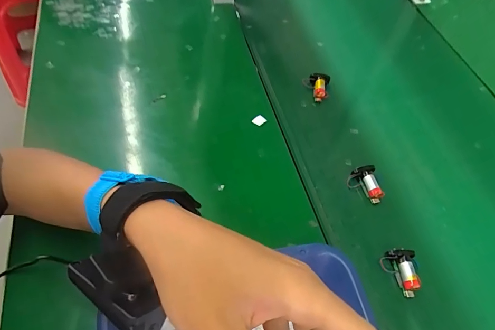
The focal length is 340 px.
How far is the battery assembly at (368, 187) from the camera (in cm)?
45.0
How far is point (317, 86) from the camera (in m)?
0.537
